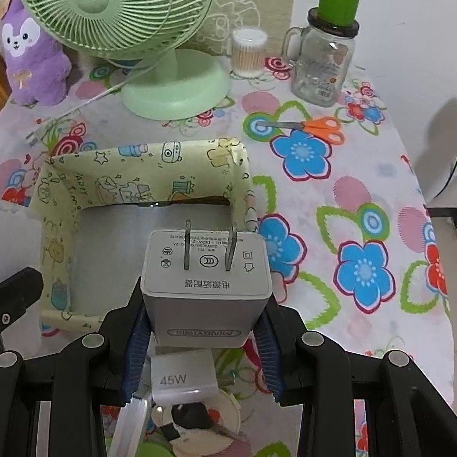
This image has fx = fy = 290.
If x were measured leftward from the right edge, which of the purple plush and the image centre would have the higher x, the centre or the object?
the object
As a shutter curtain closes across the frame starting from the left, which is hidden last, the green desk fan or the white power adapter?
the white power adapter
If the photo is flipped horizontally, on which side of the white power adapter would the green cup appear: right or left?
left
Looking from the camera, should the label 'the green cup is on the right of the purple plush' be rejected?
no
A graduated filter darkens the photo progressively toward its bottom edge. Which of the purple plush or the white power adapter gets darkened more?
the white power adapter
